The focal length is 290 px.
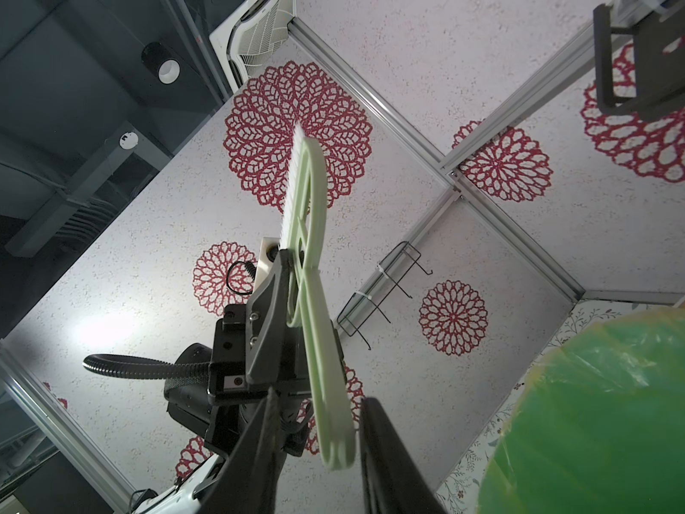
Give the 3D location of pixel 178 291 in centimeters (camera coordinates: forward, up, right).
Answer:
(67.7, -7.8, -40.4)

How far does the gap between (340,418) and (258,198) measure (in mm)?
683

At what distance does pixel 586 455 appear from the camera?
265mm

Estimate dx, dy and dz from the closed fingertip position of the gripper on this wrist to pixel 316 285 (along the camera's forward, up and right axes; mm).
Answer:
(39, 36, -4)

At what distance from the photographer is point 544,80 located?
42.1cm

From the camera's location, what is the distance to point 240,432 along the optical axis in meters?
0.249

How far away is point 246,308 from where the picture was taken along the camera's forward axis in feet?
0.736

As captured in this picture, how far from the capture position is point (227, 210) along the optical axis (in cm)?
70.1

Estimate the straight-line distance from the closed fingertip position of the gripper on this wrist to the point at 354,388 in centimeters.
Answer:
65.5

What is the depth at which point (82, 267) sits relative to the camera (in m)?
0.659

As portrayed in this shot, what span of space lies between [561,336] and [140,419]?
38.22 inches

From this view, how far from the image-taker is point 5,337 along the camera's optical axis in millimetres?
631

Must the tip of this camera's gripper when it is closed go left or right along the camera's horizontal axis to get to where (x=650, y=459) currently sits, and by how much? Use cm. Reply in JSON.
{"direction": "right", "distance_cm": 26.1}

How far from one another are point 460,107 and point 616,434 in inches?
20.79

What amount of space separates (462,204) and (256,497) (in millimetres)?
786

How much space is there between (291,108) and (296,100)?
25 mm

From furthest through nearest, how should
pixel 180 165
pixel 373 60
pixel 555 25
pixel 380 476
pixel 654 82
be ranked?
pixel 180 165 > pixel 373 60 > pixel 555 25 > pixel 654 82 > pixel 380 476

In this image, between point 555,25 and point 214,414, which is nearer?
point 214,414

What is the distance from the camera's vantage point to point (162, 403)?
2.160ft

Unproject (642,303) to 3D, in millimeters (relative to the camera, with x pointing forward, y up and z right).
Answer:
(582, -80, 557)

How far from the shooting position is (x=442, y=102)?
1.986 ft

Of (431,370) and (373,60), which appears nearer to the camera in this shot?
(373,60)

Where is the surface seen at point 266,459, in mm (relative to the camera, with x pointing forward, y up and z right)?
(73, -48, -20)

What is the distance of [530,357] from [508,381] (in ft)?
0.258

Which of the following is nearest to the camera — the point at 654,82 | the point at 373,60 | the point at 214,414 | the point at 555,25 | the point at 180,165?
the point at 214,414

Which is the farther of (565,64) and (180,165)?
(180,165)

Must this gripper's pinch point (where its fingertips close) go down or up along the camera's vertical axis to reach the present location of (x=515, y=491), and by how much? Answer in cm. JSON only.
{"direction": "down", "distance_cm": 12.9}
